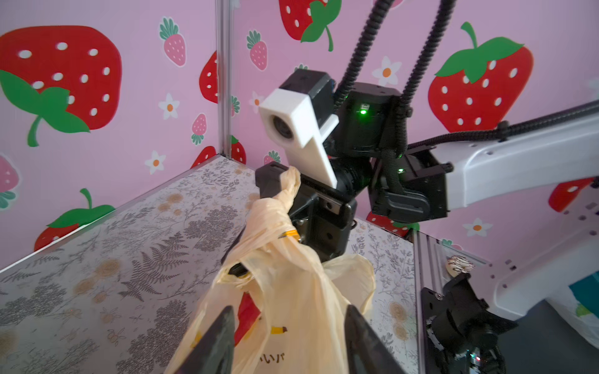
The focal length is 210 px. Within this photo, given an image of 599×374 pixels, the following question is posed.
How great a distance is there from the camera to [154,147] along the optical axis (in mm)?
575

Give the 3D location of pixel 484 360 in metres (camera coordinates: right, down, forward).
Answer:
(0.372, 0.292, 0.397)

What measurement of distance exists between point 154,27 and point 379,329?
0.776m

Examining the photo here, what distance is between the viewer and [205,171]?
2.292ft

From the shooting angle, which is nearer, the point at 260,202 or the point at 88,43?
the point at 260,202

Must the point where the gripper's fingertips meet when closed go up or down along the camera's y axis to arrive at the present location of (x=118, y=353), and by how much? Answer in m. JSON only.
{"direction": "down", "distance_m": 0.172}

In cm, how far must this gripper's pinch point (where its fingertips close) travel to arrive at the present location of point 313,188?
11.4

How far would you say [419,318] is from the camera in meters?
0.448

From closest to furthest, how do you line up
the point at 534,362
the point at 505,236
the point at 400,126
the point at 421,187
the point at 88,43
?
the point at 400,126 → the point at 421,187 → the point at 88,43 → the point at 534,362 → the point at 505,236

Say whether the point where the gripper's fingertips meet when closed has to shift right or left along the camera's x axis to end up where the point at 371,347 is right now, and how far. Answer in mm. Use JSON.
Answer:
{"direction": "right", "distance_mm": 27}

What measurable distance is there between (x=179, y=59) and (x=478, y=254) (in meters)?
0.995

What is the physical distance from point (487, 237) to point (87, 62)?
102.2 centimetres

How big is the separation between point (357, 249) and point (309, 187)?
0.431m

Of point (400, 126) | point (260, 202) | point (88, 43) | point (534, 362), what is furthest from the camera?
point (534, 362)

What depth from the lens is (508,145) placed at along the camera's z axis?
0.210 metres

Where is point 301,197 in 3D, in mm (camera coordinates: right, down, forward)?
(9, 1, 176)

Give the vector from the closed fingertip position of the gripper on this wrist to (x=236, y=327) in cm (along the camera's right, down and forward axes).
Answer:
(-3.7, 3.6, 5.5)

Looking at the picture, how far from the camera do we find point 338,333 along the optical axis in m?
0.120

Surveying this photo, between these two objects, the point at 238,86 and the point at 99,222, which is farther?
the point at 238,86

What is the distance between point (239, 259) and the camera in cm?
14.2

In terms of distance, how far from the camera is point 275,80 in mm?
635

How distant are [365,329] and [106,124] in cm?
60.2

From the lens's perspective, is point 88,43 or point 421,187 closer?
point 421,187

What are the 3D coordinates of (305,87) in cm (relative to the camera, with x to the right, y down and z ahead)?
(1.0, -6.6, 13.5)

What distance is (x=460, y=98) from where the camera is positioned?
0.472 meters

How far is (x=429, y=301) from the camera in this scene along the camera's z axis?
0.472 m

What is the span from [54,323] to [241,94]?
0.669 metres
